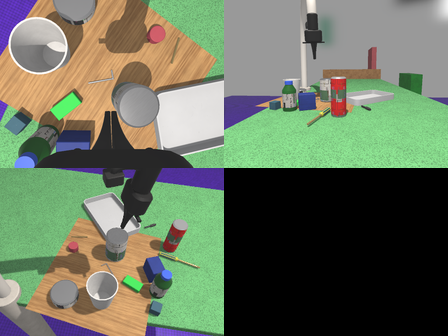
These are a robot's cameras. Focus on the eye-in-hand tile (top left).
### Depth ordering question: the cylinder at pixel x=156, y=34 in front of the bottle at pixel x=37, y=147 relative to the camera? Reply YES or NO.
NO

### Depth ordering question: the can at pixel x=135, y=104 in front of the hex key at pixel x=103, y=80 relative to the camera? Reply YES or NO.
YES

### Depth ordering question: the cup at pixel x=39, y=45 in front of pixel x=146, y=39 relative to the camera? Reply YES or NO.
YES

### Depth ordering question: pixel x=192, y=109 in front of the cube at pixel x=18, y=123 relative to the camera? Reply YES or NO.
NO

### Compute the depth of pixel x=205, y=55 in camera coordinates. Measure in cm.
38 cm

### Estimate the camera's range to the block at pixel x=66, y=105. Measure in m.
0.33 m

